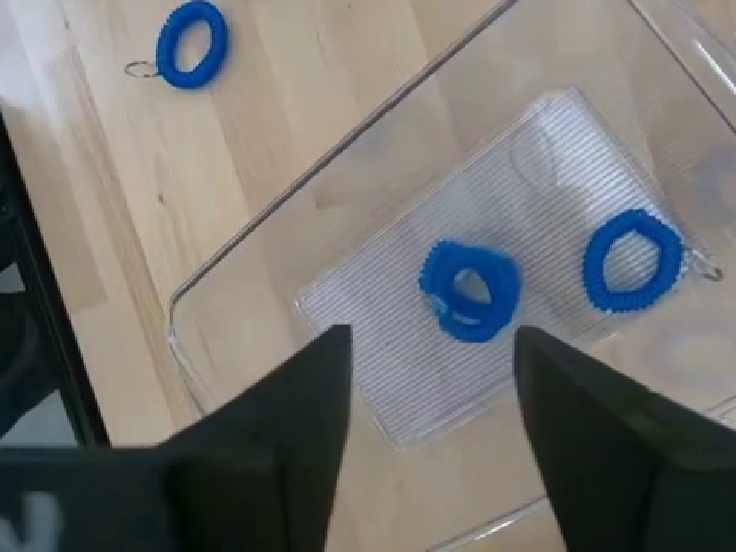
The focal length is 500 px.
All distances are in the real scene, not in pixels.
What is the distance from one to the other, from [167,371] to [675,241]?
33.0 centimetres

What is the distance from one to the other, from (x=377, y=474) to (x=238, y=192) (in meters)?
0.200

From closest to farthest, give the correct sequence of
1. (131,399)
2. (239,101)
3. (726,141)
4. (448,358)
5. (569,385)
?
(569,385) → (726,141) → (448,358) → (239,101) → (131,399)

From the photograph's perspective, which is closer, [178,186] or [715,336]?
[715,336]

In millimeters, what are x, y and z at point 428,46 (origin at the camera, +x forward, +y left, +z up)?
(274, -34, 127)

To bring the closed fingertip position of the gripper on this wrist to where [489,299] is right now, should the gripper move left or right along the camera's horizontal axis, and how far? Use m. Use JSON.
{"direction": "right", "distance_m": 0.049}

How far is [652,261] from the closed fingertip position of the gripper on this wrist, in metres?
0.178

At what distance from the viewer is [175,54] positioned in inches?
13.10

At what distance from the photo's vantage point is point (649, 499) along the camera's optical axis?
59 mm

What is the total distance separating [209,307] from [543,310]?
0.712ft

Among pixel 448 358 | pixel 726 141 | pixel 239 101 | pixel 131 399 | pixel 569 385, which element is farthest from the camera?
pixel 131 399

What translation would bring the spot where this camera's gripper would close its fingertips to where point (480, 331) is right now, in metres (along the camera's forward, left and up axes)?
(0.151, -0.044, -0.011)

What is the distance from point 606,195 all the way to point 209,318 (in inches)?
10.16

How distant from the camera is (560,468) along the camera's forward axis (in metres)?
0.084

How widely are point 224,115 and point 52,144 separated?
0.512 ft

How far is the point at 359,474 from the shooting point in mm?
313

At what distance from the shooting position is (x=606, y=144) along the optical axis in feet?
0.806

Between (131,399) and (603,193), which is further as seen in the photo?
(131,399)

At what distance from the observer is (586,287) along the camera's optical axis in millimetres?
249

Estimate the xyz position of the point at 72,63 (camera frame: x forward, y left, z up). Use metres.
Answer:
(0.368, 0.214, 0.154)

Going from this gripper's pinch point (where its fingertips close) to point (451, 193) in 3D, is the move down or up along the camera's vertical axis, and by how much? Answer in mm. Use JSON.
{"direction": "up", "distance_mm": 64}

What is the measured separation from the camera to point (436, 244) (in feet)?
0.902

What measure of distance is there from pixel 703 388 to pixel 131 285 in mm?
366

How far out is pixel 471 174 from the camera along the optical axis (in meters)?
0.271

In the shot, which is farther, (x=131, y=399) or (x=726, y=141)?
(x=131, y=399)

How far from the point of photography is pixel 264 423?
65mm

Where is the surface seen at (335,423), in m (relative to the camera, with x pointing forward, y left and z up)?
(0.085, 0.006, -0.025)
